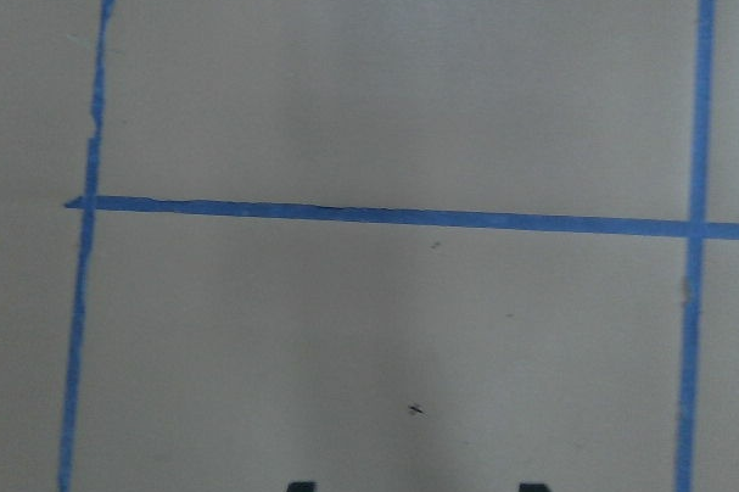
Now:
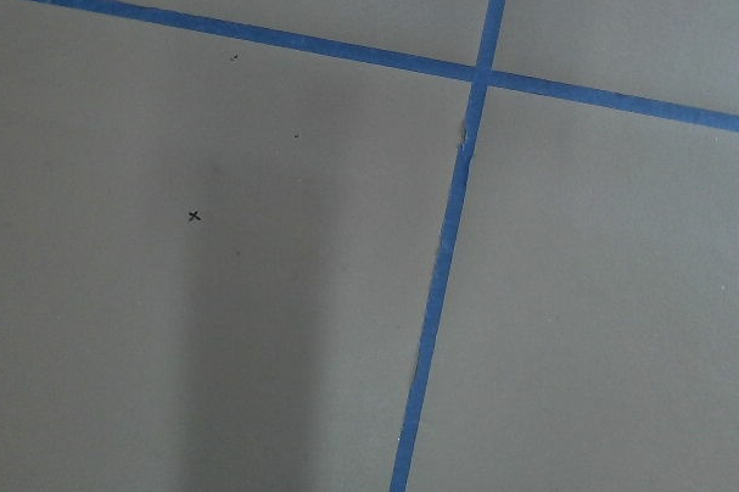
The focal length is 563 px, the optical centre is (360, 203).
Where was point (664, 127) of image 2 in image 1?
out of view
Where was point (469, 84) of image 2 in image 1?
[684, 239]
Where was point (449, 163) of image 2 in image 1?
[677, 323]
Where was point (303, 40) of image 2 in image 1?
[504, 218]
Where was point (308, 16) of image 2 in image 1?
[505, 193]
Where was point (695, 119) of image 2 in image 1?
out of view
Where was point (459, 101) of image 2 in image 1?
[677, 256]
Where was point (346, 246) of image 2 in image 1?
[581, 423]
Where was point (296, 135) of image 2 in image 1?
[511, 314]
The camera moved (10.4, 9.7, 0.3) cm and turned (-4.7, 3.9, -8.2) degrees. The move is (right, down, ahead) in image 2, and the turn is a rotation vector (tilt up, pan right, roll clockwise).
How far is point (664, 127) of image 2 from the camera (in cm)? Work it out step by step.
In image 1: out of view, so can't triangulate
Estimated depth ≈ 35.8 cm
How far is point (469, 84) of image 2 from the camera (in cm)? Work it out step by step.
In image 1: (684, 239)
Lens distortion: small
Without the rotation = (684, 239) rotated by (4.7, -3.9, 8.2) degrees = (629, 234)
Parallax in x = 629 - 469 = 160 px
Pixels from centre = 629 - 360 = 269 px
Depth = (focal length * move right - pixels from centre * move ahead) / parallax = (563 * 10.4 - 269 * 0.3) / 160 = (5855.2 - 80.7) / 160 = 5774.5 / 160 = 36.1 cm
